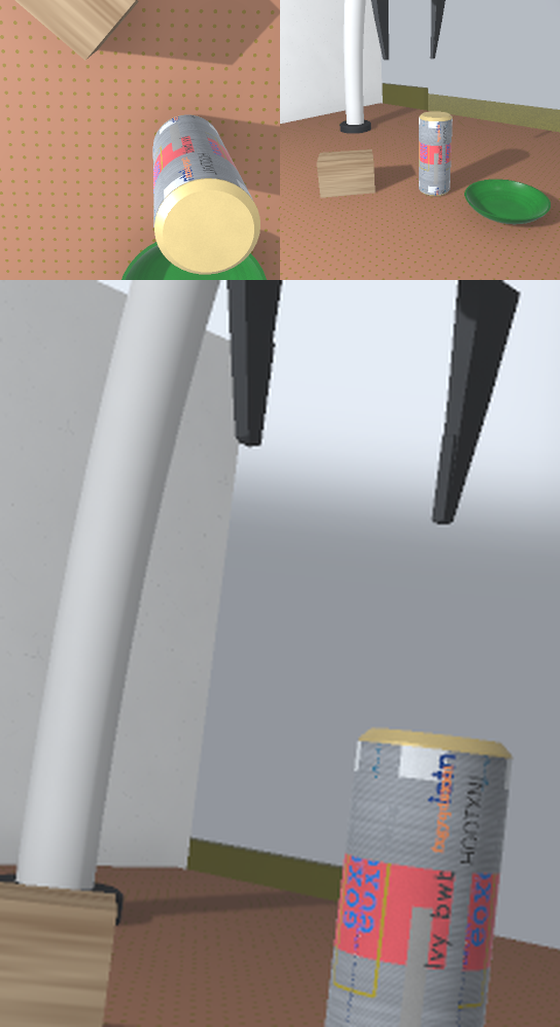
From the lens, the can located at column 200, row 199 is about 8.0 in away.
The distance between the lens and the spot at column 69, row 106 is 13.0 in.
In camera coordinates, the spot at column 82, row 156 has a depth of 13.4 in.
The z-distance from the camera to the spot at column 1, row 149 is 13.4 in.
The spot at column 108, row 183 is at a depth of 13.7 in.
